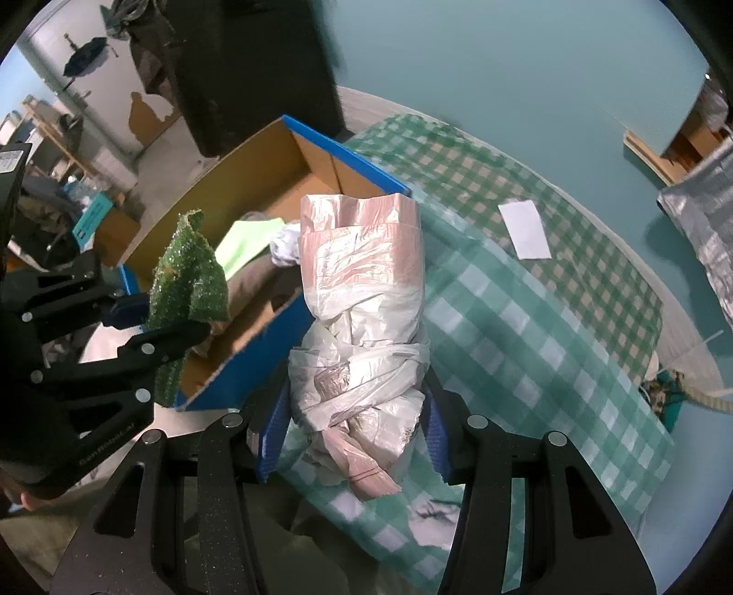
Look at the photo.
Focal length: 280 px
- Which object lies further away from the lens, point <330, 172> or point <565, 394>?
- point <330, 172>
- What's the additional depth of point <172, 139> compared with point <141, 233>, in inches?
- 12.5 inches
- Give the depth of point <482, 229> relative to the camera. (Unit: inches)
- 27.5 inches
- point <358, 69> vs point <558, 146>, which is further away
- point <358, 69>
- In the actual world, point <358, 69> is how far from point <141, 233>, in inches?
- 63.3 inches
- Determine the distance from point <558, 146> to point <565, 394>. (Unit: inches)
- 25.7 inches
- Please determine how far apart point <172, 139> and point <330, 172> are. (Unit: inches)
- 93.0 inches
